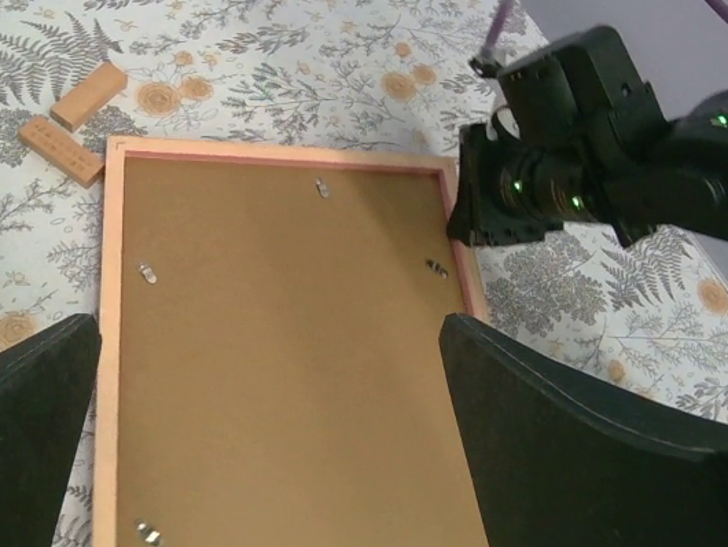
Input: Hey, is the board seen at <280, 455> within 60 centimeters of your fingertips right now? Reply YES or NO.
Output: YES
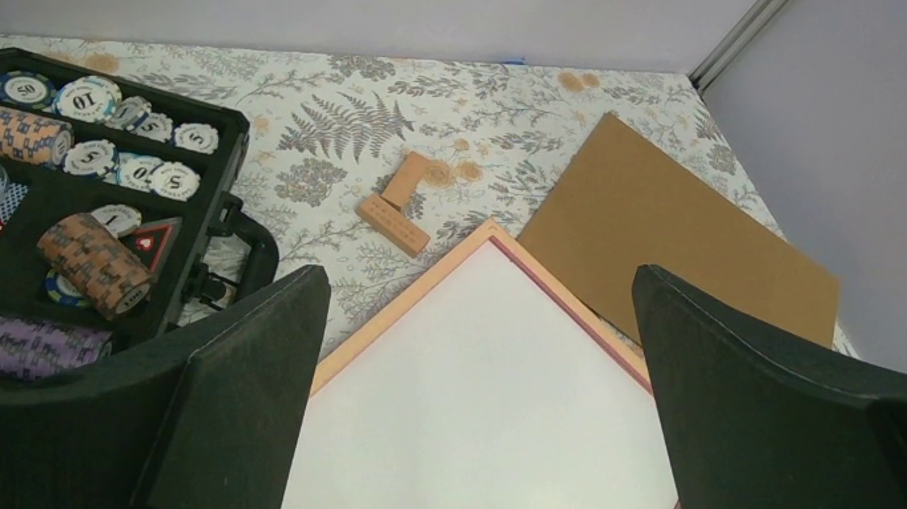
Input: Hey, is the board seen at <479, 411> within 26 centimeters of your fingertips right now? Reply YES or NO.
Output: NO
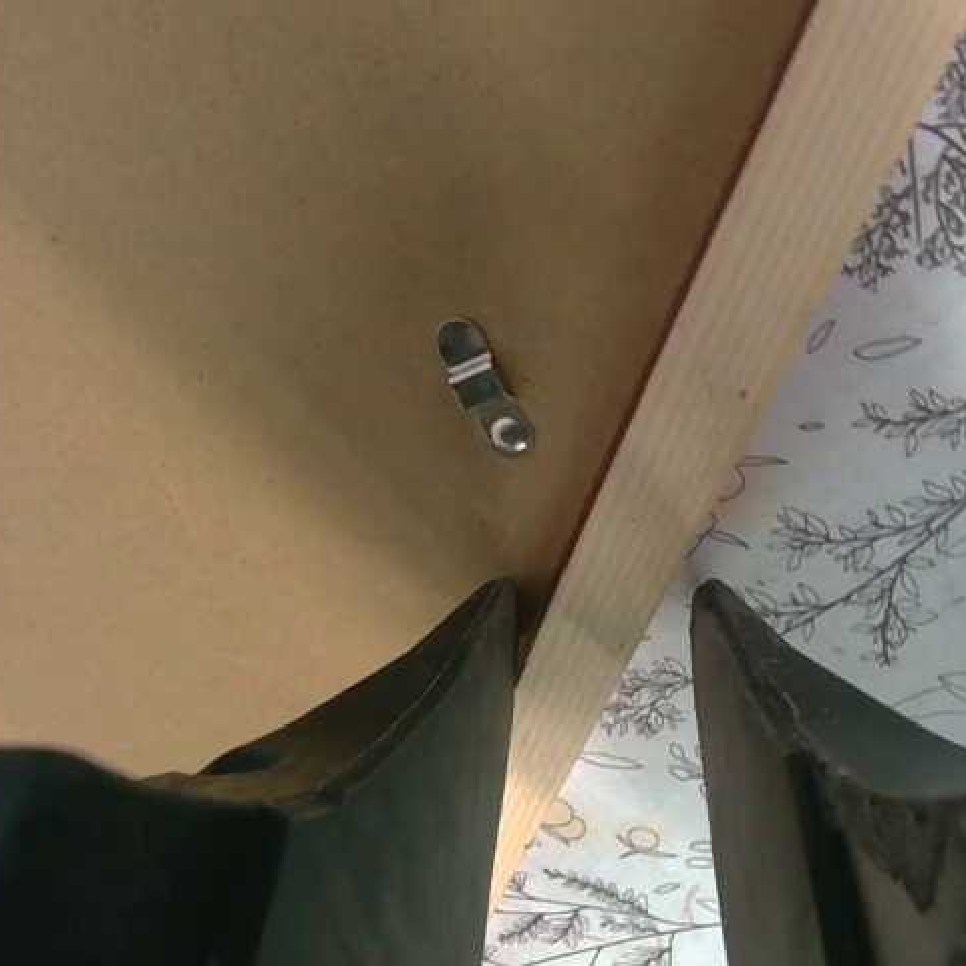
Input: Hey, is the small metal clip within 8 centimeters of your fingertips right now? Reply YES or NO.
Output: YES
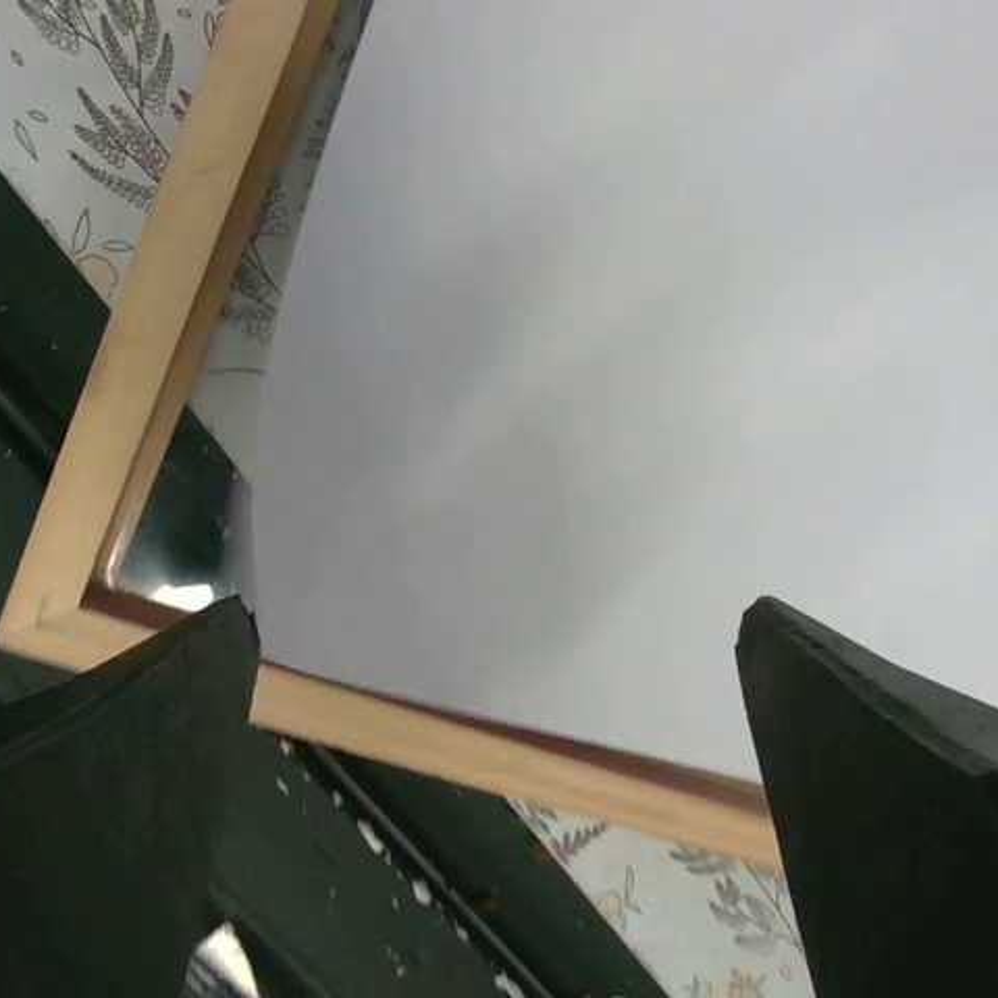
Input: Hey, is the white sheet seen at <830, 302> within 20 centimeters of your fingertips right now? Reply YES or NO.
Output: YES
